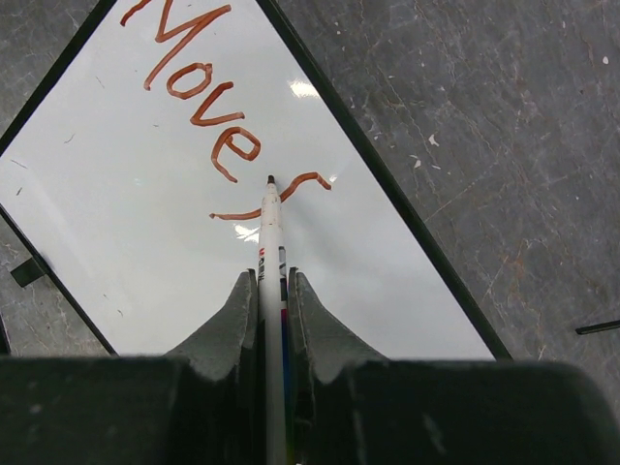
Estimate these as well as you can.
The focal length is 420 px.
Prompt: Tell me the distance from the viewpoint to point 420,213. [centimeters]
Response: From the lens, point 420,213 is about 35.6 centimeters away.

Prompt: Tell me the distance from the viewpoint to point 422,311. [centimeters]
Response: From the lens, point 422,311 is about 18.4 centimeters away.

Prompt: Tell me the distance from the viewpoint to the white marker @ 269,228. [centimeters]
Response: From the lens, the white marker @ 269,228 is about 15.8 centimeters away.

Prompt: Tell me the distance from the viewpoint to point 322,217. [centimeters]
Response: From the lens, point 322,217 is about 18.4 centimeters away.

